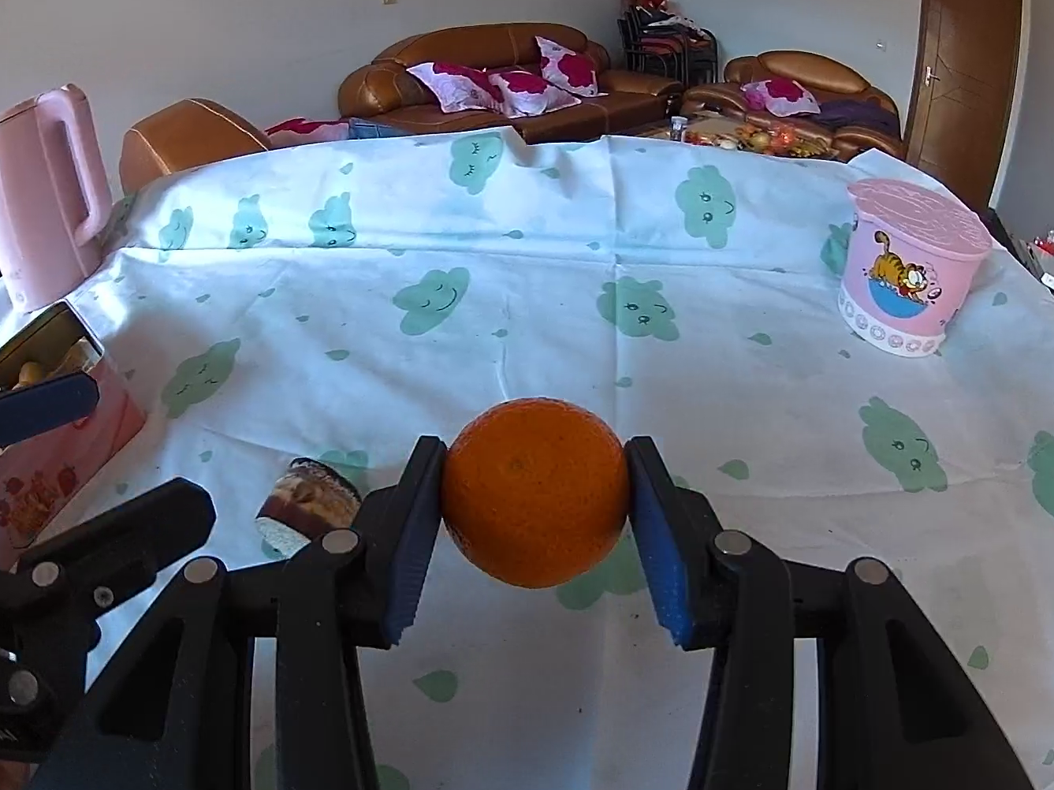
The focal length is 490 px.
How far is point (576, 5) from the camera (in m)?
3.243
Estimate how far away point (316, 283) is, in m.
0.316
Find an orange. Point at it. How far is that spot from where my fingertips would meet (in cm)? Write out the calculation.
Where the fingertips would meet: pixel (535, 456), depth ≈ 12.9 cm
Orange: pixel (536, 486), depth ≈ 9.8 cm
Ahead = object depth − fingertip depth = 9.8 − 12.9 = -3.1 cm
Right of the fingertips ≈ 0.0 cm
Down from the fingertips ≈ -0.2 cm
Total distance = √(ahead² + right² + down²) = √((-3.1)² + 0.0² + (-0.2)²) = 3.1 cm
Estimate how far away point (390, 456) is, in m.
0.198
